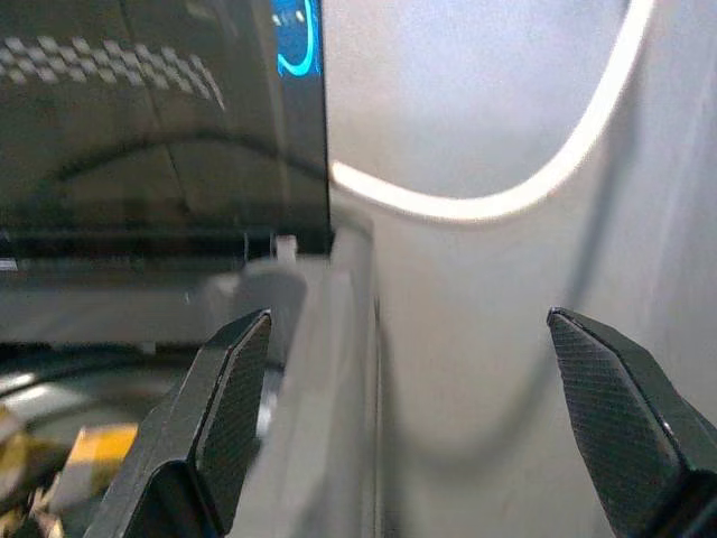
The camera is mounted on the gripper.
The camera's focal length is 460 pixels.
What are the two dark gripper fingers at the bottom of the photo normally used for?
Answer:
Grasping and holding objects
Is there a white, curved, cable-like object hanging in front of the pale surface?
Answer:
Yes, a white cable-like object curves in front of the pale surface.
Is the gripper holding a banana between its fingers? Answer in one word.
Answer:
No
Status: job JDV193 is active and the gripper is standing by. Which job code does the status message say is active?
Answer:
The active job code is JDV193.
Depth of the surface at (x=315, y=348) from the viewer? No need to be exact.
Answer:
23cm
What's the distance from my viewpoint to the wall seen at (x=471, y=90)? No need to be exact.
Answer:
45cm
